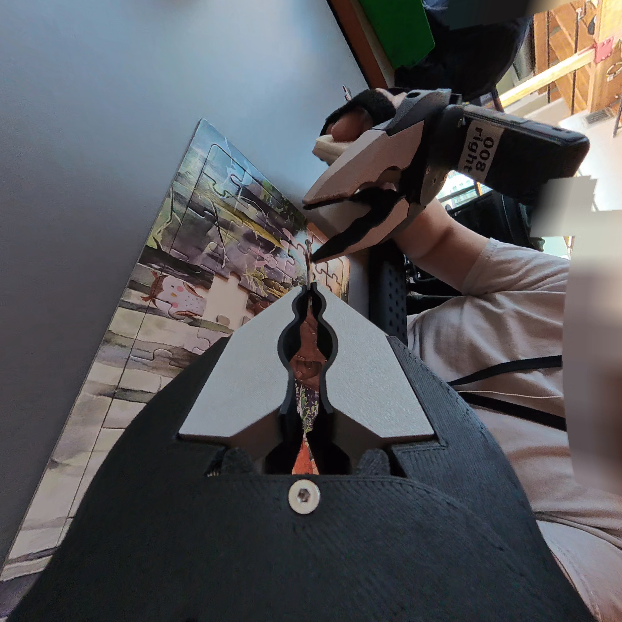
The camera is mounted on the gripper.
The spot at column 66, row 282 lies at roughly 124 millimeters from the camera.
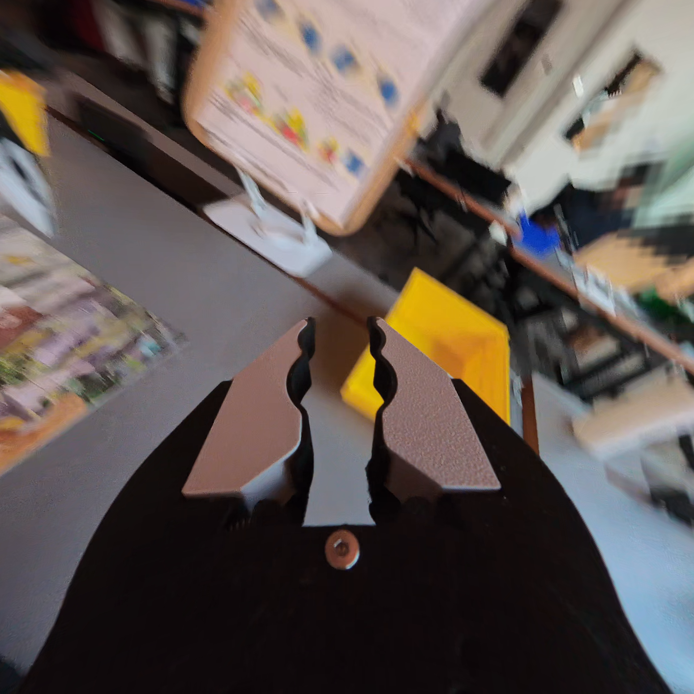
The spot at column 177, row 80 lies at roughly 2003 millimeters from the camera.
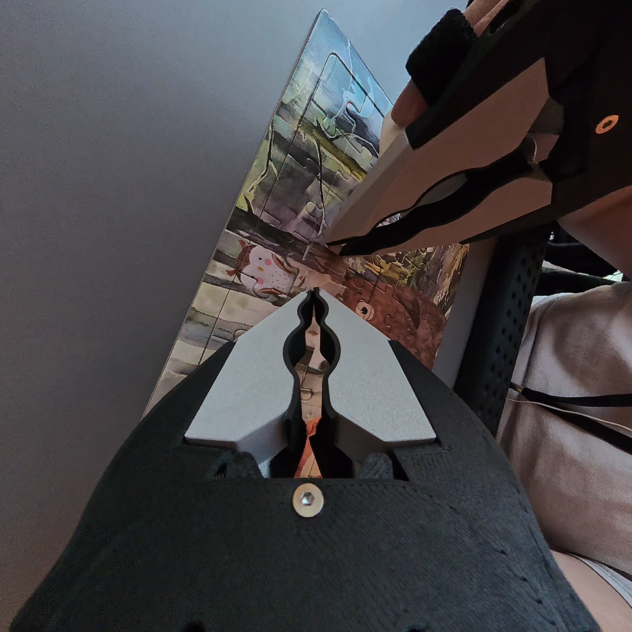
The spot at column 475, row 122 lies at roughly 93 millimeters from the camera.
